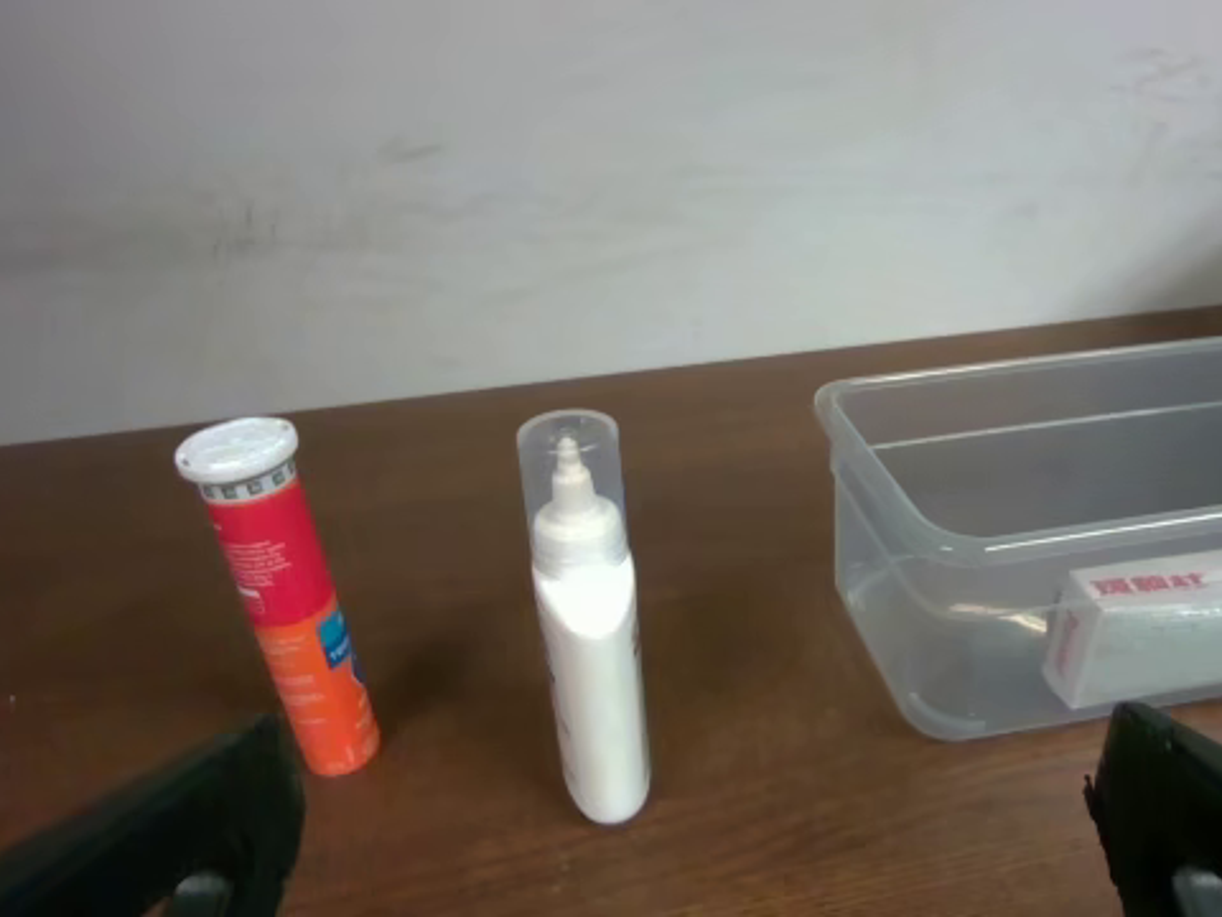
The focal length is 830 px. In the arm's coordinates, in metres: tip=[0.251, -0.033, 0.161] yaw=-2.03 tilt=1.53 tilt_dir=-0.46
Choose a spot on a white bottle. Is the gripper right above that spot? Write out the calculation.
White bottle: pixel (581, 546)
Spot straight below the gripper: below the picture
Error right in the picture ~ -0.037 m
Error up in the picture ~ 0.130 m
Picture right, in the arm's axes = (cos(yaw), sin(yaw)) = (cos(-2.03), sin(-2.03)) = (-0.443, -0.896)
Picture up, in the arm's axes = (-sin(yaw), cos(yaw)) = (0.896, -0.443)
Move = error right * picture right + error up * picture up = -0.037 * (-0.443, -0.896) + 0.130 * (0.896, -0.443) = (0.133, -0.024) m
New position = tip + move = (0.251, -0.033) + (0.133, -0.024) = (0.384, -0.057) m
Distance to move = sqrt(0.133**2 + (-0.024)**2) = 0.135 m
Lined up (within 0.02 m)? 0.135 >= 0.02, so no
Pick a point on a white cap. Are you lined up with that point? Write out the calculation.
White cap: pixel (235, 449)
Spot straight below the gripper: below the picture
Error right in the picture ~ -0.144 m
Error up in the picture ~ 0.153 m
Picture right, in the arm's axes = (cos(yaw), sin(yaw)) = (cos(-2.03), sin(-2.03)) = (-0.443, -0.896)
Picture up, in the arm's axes = (-sin(yaw), cos(yaw)) = (0.896, -0.443)
Move = error right * picture right + error up * picture up = -0.144 * (-0.443, -0.896) + 0.153 * (0.896, -0.443) = (0.201, 0.061) m
New position = tip + move = (0.251, -0.033) + (0.201, 0.061) = (0.452, 0.028) m
Distance to move = sqrt(0.201**2 + 0.061**2) = 0.210 m
Lined up (within 0.02 m)? 0.210 >= 0.02, so no
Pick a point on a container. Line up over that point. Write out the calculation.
Container: pixel (1034, 469)
Spot straight below the gripper: below the picture
Error right in the picture ~ 0.157 m
Error up in the picture ~ 0.283 m
Picture right, in the arm's axes = (cos(yaw), sin(yaw)) = (cos(-2.03), sin(-2.03)) = (-0.443, -0.896)
Picture up, in the arm's axes = (-sin(yaw), cos(yaw)) = (0.896, -0.443)
Move = error right * picture right + error up * picture up = 0.157 * (-0.443, -0.896) + 0.283 * (0.896, -0.443) = (0.184, -0.266) m
New position = tip + move = (0.251, -0.033) + (0.184, -0.266) = (0.435, -0.299) m
Distance to move = sqrt(0.184**2 + (-0.266)**2) = 0.323 m
Lined up already (within 0.02 m)? 0.323 >= 0.02, so no
